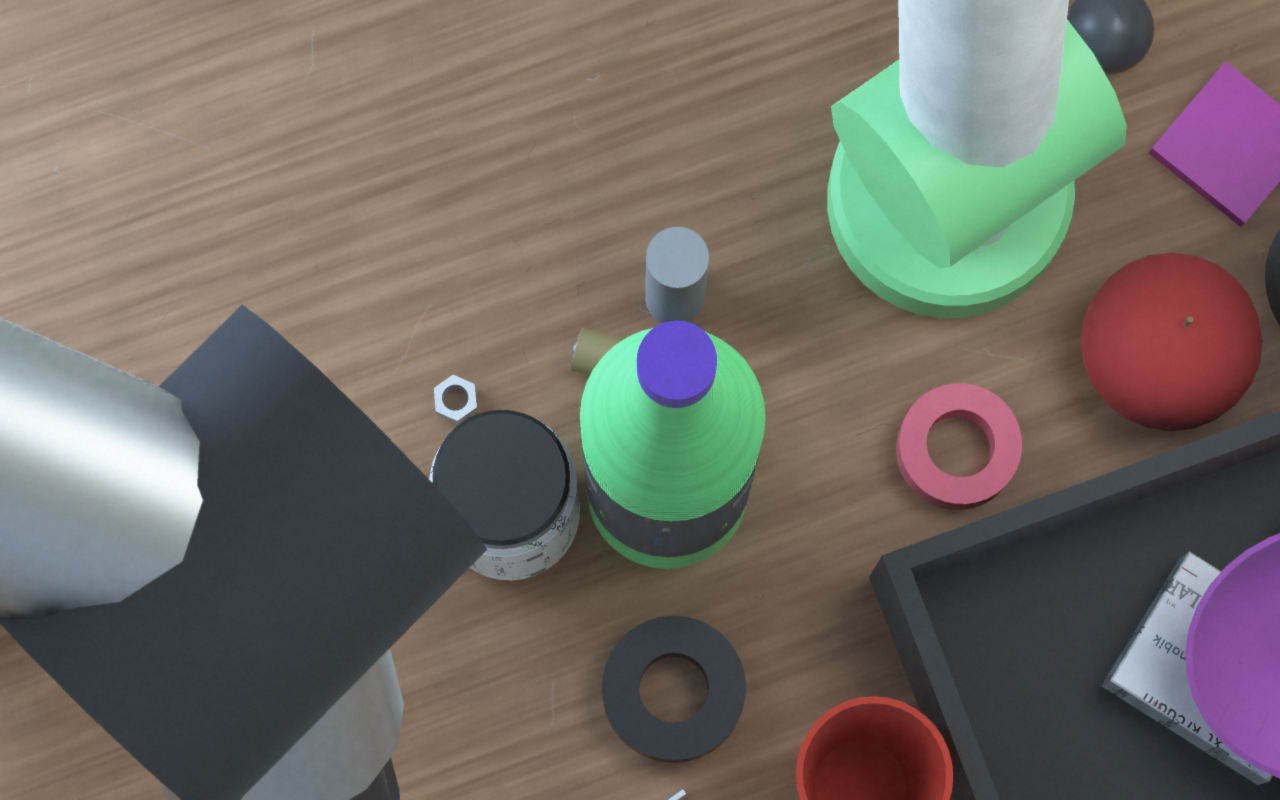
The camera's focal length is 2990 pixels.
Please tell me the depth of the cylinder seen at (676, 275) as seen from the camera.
Approx. 134 centimeters.

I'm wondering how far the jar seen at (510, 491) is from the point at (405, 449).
Approx. 12 centimeters.

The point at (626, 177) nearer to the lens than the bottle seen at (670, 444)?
Nope.

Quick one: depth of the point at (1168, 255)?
Approx. 137 centimeters.

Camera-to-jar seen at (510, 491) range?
Approx. 130 centimeters.

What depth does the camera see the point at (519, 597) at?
Approx. 140 centimeters.

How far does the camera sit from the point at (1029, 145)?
Approx. 125 centimeters.

